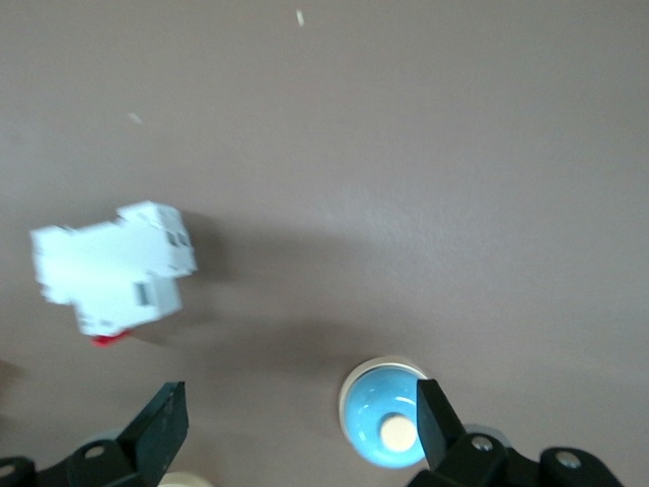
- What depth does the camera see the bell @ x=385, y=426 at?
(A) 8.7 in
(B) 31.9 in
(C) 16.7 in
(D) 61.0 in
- (A) 8.7 in
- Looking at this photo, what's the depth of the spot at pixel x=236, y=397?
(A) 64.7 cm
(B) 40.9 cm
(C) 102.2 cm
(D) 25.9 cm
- (D) 25.9 cm
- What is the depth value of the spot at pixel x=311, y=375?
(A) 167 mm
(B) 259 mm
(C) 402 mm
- (B) 259 mm
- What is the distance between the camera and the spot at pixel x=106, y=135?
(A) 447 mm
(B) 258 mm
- (B) 258 mm
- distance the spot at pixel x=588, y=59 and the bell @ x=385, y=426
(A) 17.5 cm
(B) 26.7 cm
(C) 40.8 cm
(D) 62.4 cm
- (B) 26.7 cm
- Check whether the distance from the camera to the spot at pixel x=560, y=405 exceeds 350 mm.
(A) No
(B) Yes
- (A) No
